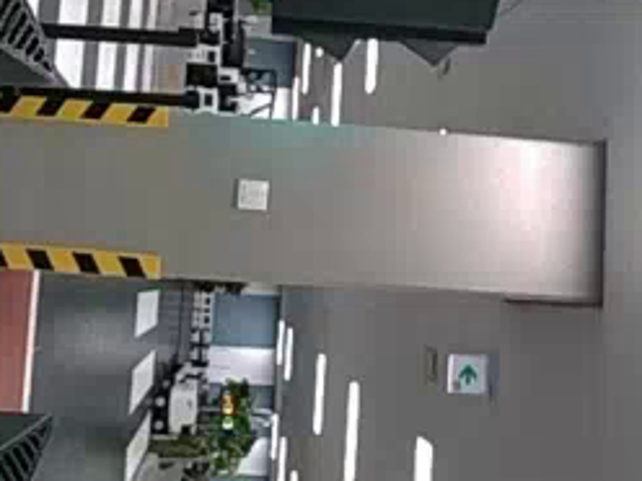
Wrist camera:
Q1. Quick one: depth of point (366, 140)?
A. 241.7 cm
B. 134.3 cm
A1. A.

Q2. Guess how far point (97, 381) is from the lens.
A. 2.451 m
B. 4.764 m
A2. B.

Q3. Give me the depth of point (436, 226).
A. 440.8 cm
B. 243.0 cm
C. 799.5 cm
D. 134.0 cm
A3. B.

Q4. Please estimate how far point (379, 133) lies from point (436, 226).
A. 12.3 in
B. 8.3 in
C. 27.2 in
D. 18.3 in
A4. D.

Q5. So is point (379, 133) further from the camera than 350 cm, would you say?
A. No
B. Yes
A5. A.

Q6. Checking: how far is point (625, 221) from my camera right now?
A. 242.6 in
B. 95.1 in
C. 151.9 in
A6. B.

